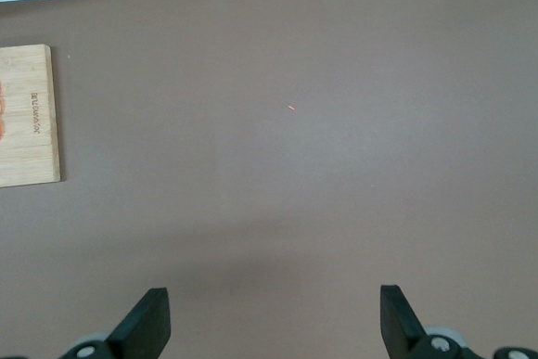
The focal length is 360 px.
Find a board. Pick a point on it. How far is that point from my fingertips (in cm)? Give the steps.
Where the fingertips would meet: at (275, 292), depth ≈ 16.4 cm
Board: at (30, 160), depth ≈ 60.8 cm
Ahead = object depth - fingertip depth = 60.8 - 16.4 = 44.4 cm
Right of the fingertips ≈ -44.9 cm
Down from the fingertips ≈ -6.3 cm
Straight-line distance = √(ahead² + right² + down²) = √(44.4² + (-44.9)² + (-6.3)²) = 63.5 cm
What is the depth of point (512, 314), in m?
0.612
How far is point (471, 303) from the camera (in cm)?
61.2
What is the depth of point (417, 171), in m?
0.621
